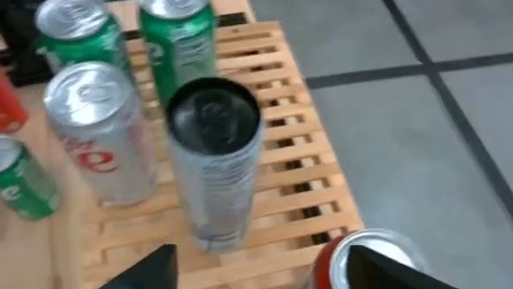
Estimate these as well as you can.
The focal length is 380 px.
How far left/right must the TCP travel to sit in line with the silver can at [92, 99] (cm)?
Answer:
Approximately 11 cm left.
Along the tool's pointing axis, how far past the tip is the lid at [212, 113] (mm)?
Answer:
Around 112 mm to go.
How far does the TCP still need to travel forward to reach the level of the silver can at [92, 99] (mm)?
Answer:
161 mm.
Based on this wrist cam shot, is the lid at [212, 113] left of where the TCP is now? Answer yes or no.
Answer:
yes
